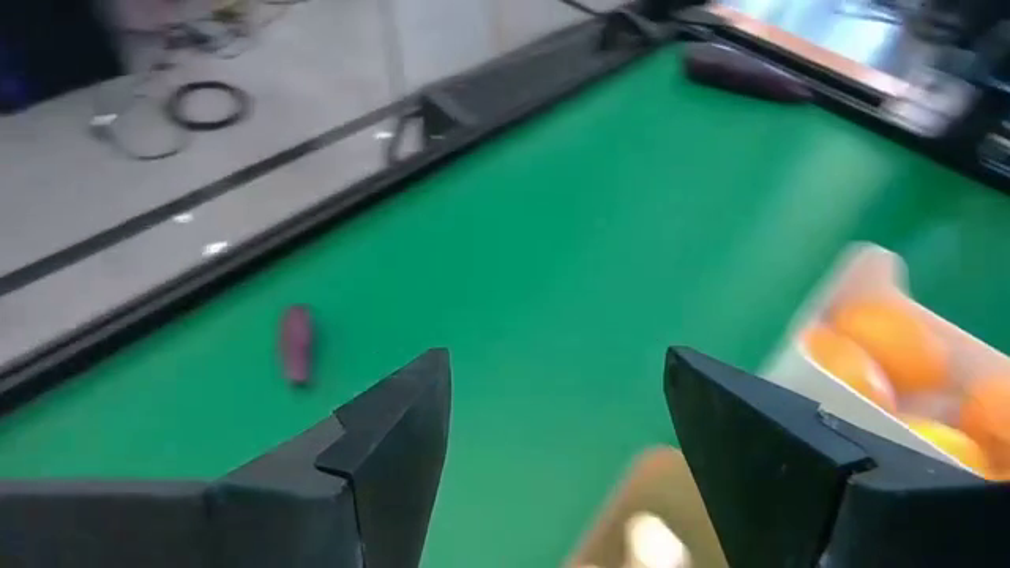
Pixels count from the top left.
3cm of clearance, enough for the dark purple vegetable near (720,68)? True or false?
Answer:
false
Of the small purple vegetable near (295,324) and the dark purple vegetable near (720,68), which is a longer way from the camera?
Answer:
the dark purple vegetable
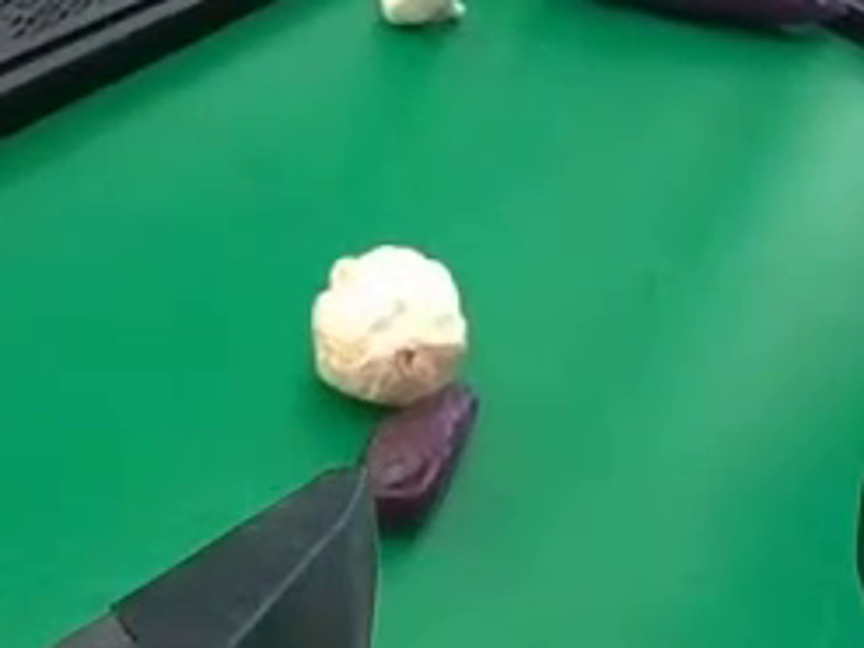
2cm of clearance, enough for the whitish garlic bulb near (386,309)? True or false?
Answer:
false
